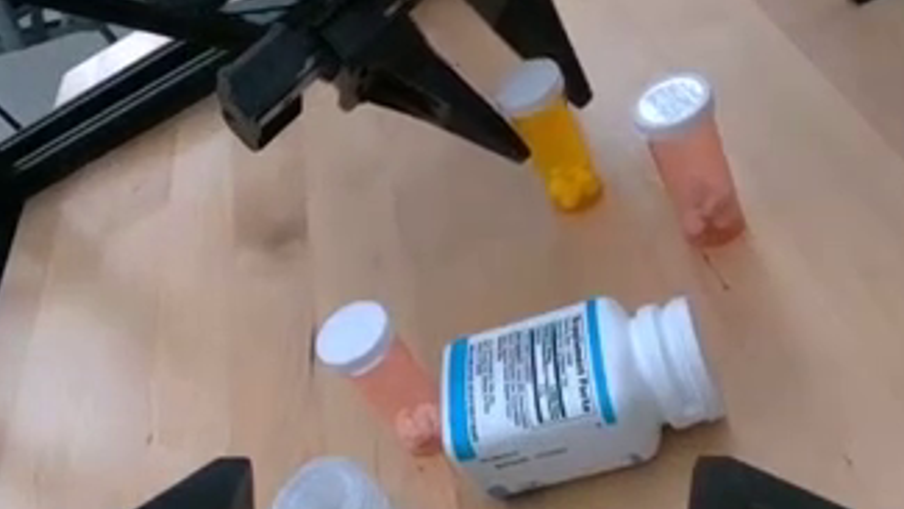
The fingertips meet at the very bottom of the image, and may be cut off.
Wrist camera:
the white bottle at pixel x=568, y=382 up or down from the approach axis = down
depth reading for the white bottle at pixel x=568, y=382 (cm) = 27
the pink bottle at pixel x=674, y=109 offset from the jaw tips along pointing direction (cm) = 21
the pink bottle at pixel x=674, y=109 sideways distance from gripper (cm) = right: 8
